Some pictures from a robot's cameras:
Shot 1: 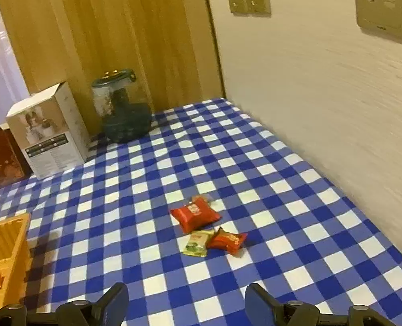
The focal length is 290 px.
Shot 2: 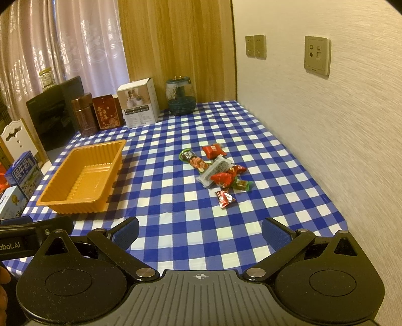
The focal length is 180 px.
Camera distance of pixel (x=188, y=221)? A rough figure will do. It's roughly 0.37 m from the lens.
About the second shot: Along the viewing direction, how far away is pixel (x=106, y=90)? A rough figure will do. That's 1.51 m.
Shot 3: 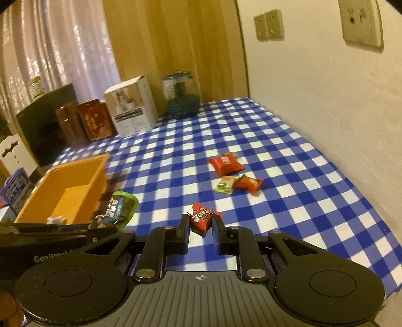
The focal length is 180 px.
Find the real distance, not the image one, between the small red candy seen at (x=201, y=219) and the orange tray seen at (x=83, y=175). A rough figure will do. 0.43 m or so.
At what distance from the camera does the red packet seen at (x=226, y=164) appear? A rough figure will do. 0.36 m or so.
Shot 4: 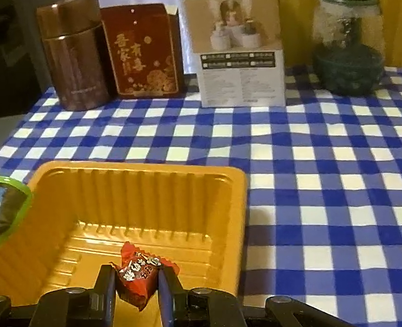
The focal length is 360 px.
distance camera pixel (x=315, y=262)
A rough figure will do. It's about 0.32 m away.
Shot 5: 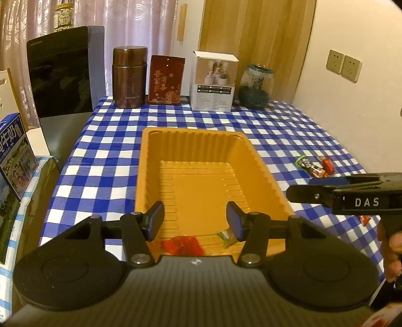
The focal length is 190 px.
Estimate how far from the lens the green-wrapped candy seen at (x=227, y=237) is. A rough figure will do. Roughly 0.25 m.
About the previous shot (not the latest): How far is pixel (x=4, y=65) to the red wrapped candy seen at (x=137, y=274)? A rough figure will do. My estimate is 0.82 m.
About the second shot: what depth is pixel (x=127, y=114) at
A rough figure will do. 0.74 m, roughly.
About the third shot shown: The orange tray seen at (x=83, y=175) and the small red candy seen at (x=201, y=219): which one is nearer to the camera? the small red candy
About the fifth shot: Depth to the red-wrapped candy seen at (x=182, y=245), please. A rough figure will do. Around 0.21 m.
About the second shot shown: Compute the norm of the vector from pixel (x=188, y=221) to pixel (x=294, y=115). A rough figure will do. My estimate is 0.40 m.
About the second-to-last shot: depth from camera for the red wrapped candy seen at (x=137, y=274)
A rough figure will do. 0.14 m.
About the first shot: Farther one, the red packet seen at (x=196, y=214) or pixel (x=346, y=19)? It's the red packet seen at (x=196, y=214).
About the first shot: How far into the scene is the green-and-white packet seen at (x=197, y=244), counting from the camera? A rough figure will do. Somewhere near 0.38 m.
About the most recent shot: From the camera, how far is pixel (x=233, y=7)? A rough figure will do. Roughly 0.51 m from the viewpoint.
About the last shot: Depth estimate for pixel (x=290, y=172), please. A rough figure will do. I'd estimate 0.41 m.
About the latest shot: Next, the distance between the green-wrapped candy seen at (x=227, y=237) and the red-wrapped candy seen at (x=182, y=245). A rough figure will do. Looks like 0.07 m.
